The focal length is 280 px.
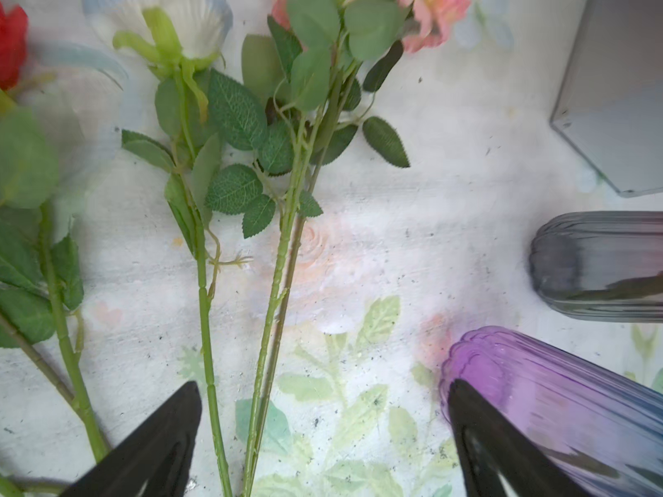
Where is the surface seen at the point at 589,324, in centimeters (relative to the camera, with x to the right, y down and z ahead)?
(30.7, 8.5, 33.8)

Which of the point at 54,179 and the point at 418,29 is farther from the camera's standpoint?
the point at 418,29

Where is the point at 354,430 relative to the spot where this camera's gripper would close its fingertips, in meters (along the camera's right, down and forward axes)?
(0.019, 0.090, 0.133)

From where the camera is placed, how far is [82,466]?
0.17 metres

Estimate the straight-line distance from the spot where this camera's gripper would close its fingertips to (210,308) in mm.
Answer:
132

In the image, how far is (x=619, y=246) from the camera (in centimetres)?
24.5

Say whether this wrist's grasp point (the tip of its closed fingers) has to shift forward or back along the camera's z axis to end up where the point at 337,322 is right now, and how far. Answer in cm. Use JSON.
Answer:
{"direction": "forward", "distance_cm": 13.3}

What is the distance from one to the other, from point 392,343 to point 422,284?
0.186ft

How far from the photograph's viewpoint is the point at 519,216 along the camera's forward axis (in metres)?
0.31

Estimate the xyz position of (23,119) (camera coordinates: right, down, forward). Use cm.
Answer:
(-16.1, -6.3, 14.2)

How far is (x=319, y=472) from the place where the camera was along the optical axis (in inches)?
8.59

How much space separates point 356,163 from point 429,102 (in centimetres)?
10.5

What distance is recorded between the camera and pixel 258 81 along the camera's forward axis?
0.684 ft

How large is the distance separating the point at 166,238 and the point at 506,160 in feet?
1.11

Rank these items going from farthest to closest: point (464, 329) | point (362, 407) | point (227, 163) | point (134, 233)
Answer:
point (464, 329)
point (362, 407)
point (227, 163)
point (134, 233)

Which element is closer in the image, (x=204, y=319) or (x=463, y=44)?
(x=204, y=319)

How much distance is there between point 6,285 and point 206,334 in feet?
0.37

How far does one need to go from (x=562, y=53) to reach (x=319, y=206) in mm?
387

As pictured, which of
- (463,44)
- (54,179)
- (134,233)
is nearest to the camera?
(54,179)

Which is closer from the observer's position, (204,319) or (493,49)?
(204,319)

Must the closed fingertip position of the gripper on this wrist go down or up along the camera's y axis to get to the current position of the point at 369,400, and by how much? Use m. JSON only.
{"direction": "down", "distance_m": 0.070}

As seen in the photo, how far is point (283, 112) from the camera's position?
0.20 m

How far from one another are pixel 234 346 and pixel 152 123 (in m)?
0.16

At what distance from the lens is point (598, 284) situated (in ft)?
0.85

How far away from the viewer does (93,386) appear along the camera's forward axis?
17.3 cm

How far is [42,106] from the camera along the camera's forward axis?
169 millimetres

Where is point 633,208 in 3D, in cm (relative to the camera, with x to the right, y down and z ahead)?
(41.0, -5.2, 38.1)
